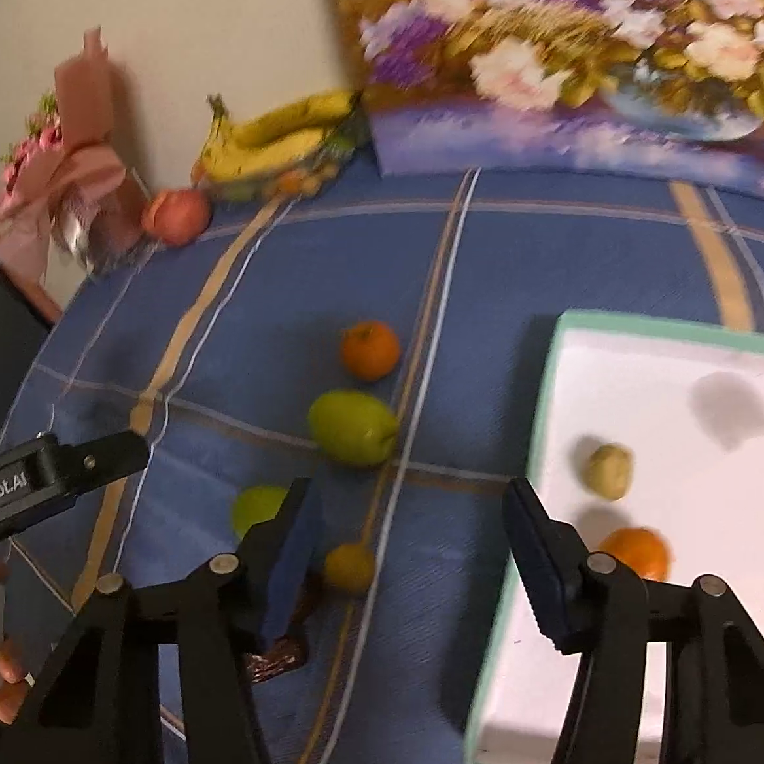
Q1. Which side of the image is free of the white tray at x=745, y=431, right or left?
A: right
B: left
A1. B

Q2. If the camera rolled a full turn around its lens axis, which side of the image would the white tray at x=745, y=431 be on, left or right?
A: left
B: right
A2. B

